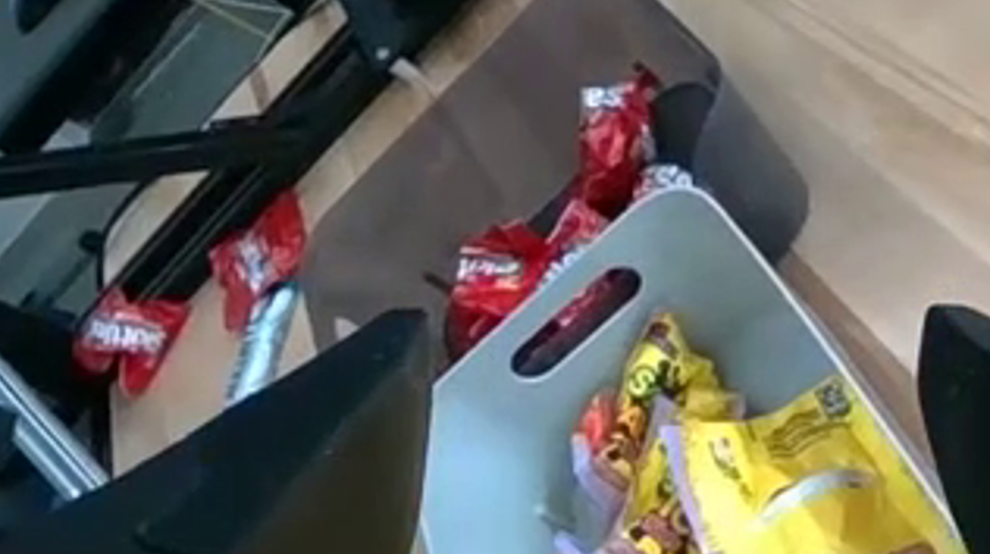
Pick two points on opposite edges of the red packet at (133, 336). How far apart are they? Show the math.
Physical size ≈ 5.5 cm
Edges: (93, 314), (164, 353)
Size in the image = √((164 − 93)² + (353 − 314)²) = 81 px
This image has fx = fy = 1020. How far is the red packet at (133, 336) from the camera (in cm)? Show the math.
Distance from the camera = focal length × physical size / size in the image = 1020 × 5.5 / 81 = 69.3 cm
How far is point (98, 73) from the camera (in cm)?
103.6
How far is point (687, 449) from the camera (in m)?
0.325
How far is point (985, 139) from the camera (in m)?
0.365
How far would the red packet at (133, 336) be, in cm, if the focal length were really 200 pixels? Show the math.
Distance from the camera = focal length × physical size / size in the image = 200 × 5.5 / 81 = 13.6 cm
